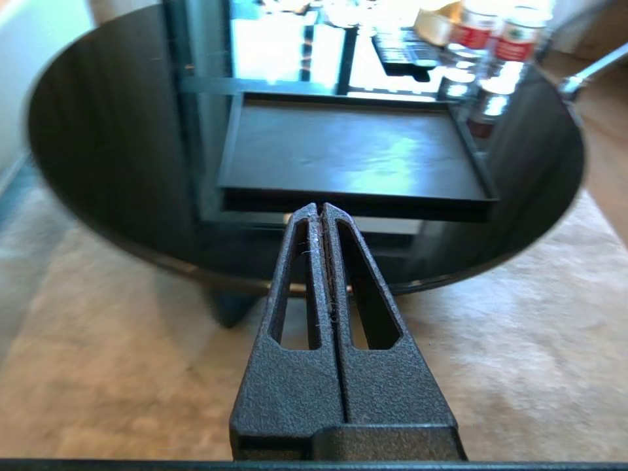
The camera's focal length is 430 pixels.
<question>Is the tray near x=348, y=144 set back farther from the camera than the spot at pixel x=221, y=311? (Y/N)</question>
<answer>N</answer>
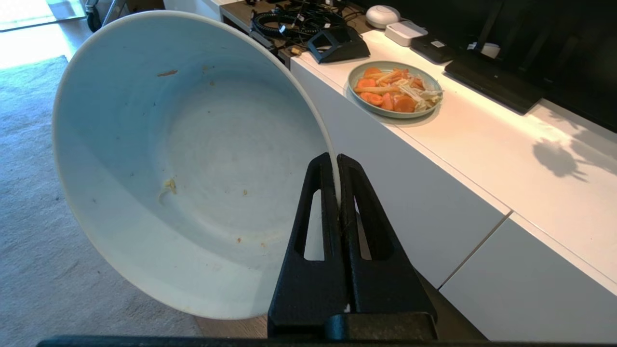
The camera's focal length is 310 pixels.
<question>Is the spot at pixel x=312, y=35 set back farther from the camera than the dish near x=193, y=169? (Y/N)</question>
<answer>Y</answer>
